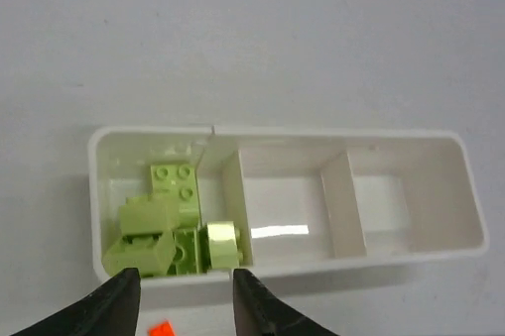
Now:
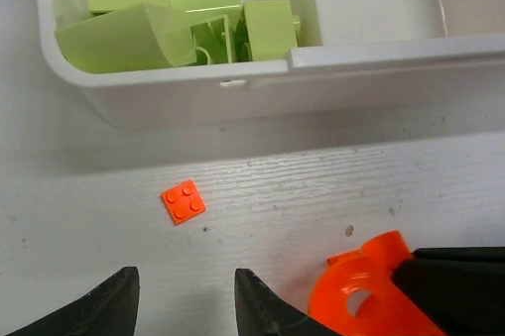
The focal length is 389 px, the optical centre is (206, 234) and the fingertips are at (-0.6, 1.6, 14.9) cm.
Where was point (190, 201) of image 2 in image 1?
out of view
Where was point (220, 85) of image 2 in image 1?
[191, 284]
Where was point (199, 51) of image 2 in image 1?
[178, 247]
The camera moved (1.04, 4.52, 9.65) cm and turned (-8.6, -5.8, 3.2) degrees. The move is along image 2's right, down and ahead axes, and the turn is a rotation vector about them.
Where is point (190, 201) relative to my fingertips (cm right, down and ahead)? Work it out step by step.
Same point in image 1: out of view, so can't triangulate
Estimated depth ≈ 17.8 cm
Right of the camera = (x - centre x) · depth / focal length = (190 - 206) · 17.8 / 389 = -0.7 cm
Down from the camera = (y - centre y) · depth / focal length = (201 - 234) · 17.8 / 389 = -1.5 cm
Offset = (right, down, depth) - fingertips = (-0.7, -1.5, 17.8) - (-0.6, 1.6, 14.9) = (-0.1, -3.1, 2.9) cm
Between the fingers? no
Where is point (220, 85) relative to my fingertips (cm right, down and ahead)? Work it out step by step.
Same point in image 1: (191, 284)
Lens distortion: small
With the camera's turn undone = (191, 284) rotated by (8.6, 5.8, -3.2) degrees = (232, 225)
Shift in y = 225 - 85 = 140 px
Pixels from centre = 225 - 234 = -9 px
Depth = (focal length · move down - pixels from centre · move ahead) / shift = (389 · 4.52 - (-9) · 9.65) / 140 = (1758.28 - (-86.85)) / 140 = 1845.13 / 140 = 13.2 cm
Right of the camera = (x - centre x) · depth / focal length = (220 - 206) · 13.2 / 389 = 0.5 cm
Down from the camera = (y - centre y) · depth / focal length = (85 - 234) · 13.2 / 389 = -5.1 cm
Offset = (right, down, depth) - fingertips = (0.5, -5.1, 13.2) - (-0.6, 1.6, 14.9) = (1.1, -6.7, -1.7) cm
Between the fingers? no
